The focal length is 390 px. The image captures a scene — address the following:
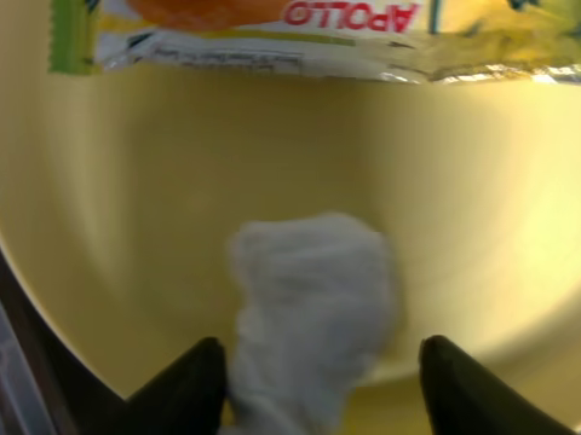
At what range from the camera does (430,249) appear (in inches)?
4.16

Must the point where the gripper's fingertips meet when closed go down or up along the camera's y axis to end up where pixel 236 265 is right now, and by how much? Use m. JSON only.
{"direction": "up", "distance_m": 0.022}

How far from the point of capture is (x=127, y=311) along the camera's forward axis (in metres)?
0.11

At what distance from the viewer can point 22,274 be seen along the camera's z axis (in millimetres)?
96

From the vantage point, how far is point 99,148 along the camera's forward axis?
10.7cm

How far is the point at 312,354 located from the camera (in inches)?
3.55

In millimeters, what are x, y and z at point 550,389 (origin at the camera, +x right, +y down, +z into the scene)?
(69, 46, 98)

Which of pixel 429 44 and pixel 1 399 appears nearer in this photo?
pixel 429 44

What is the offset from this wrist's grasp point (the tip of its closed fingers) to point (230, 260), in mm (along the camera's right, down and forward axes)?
(-22, -23, 9)

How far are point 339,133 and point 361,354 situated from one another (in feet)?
0.19

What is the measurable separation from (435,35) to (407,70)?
1.1 centimetres

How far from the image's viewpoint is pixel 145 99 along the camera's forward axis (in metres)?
0.11

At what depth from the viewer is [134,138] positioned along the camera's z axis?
0.11 meters

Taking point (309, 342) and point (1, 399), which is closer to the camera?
point (309, 342)

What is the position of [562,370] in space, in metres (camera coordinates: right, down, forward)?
(0.072, 0.041, 0.099)

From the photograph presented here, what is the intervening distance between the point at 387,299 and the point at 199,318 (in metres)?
0.05

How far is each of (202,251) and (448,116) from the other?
3.00 inches

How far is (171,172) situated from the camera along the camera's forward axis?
109 millimetres

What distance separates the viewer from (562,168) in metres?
0.10

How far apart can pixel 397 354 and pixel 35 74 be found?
0.12 m

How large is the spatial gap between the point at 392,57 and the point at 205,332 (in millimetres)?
88

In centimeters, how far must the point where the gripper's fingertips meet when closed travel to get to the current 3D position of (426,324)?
3.4

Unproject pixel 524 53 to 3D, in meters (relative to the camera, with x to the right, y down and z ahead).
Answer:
(0.059, -0.041, 0.093)

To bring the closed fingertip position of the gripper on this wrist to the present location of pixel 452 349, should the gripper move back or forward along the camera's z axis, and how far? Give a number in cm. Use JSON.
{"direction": "back", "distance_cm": 1.7}
